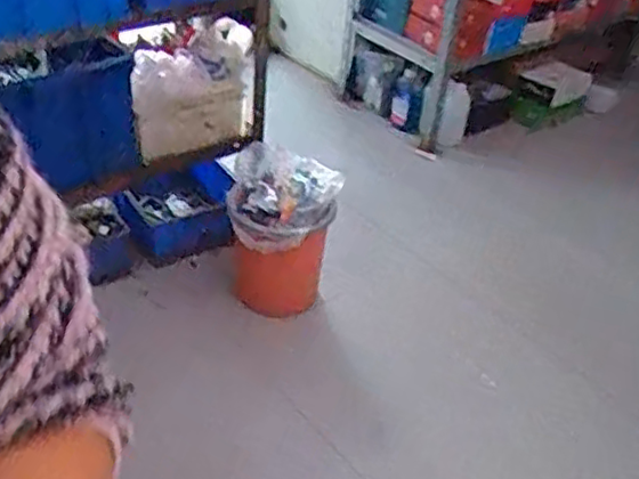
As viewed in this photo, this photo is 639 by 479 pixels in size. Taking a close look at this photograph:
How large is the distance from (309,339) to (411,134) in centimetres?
110.9

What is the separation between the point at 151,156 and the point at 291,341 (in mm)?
568

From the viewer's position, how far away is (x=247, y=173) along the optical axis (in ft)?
5.647

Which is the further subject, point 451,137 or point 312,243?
point 451,137

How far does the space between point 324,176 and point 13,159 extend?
4.865ft

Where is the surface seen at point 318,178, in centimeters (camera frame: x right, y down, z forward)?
(-0.1, -14.3, 172.1)

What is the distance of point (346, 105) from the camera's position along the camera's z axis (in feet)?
9.015

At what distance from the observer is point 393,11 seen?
88.21 inches

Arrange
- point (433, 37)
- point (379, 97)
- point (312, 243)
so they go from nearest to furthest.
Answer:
point (312, 243), point (433, 37), point (379, 97)

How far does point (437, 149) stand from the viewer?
253.3 cm

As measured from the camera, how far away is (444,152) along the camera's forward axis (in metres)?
2.487

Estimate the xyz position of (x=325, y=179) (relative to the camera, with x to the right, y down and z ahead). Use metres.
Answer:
(0.015, -0.140, 1.721)

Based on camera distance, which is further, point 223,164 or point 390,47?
point 390,47

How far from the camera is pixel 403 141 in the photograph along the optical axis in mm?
2616

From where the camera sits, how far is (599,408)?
6.630 feet

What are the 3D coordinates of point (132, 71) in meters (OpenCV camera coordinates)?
(-0.428, -0.386, 1.661)

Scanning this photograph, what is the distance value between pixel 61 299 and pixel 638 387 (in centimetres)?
190.8

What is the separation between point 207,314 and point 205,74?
60.9cm

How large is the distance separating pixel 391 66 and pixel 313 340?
111.4 cm

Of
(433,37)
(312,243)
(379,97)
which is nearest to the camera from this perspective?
(312,243)

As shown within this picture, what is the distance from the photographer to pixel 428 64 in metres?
2.342

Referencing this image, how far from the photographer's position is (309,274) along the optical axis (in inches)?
67.27

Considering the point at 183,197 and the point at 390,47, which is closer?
the point at 183,197
